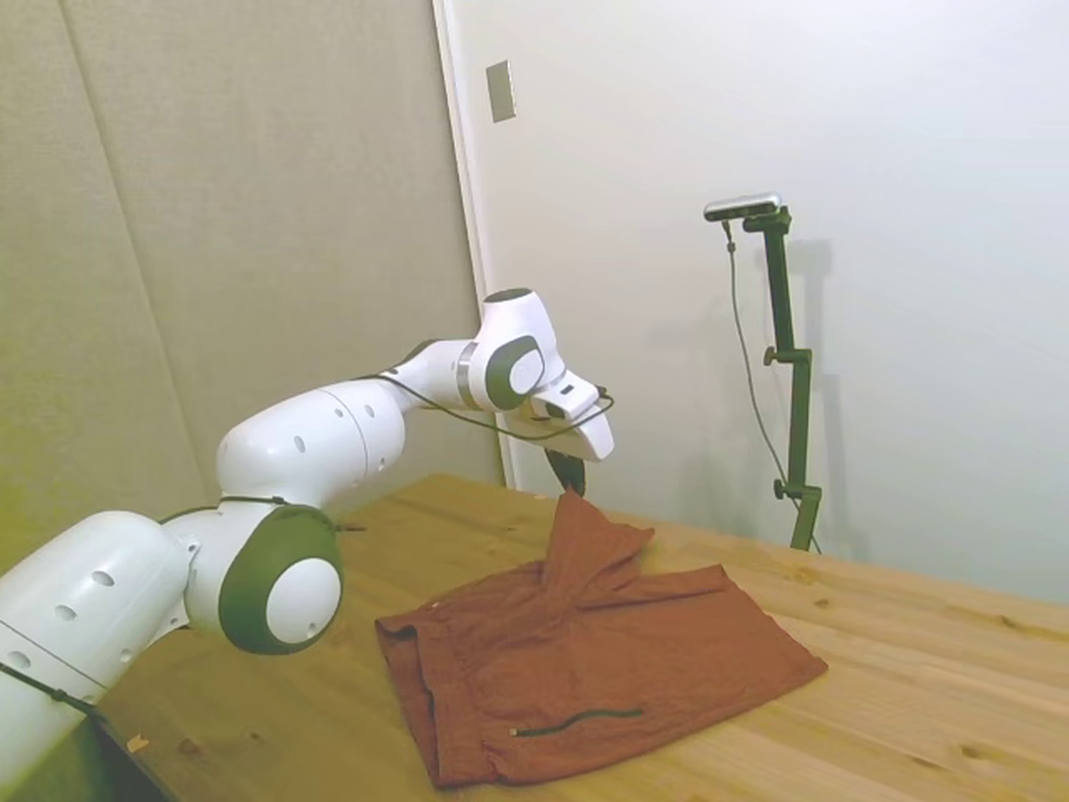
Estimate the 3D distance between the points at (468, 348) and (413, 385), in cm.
8.7
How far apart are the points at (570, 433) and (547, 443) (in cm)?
6.8
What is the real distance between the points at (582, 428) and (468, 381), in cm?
17.5
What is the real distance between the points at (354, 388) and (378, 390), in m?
0.03
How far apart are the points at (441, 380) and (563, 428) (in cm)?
19.8
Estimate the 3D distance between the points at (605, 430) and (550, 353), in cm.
13.2
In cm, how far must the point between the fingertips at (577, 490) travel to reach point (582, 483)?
2.1
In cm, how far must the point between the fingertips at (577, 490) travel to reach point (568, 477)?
3.8
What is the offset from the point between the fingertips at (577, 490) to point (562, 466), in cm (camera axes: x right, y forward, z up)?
-2.5, -2.8, 4.0
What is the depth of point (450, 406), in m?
0.87
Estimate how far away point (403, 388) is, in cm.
83.1
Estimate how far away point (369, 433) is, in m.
0.63
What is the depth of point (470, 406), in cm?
84.7
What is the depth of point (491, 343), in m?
0.82
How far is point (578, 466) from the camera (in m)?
1.00
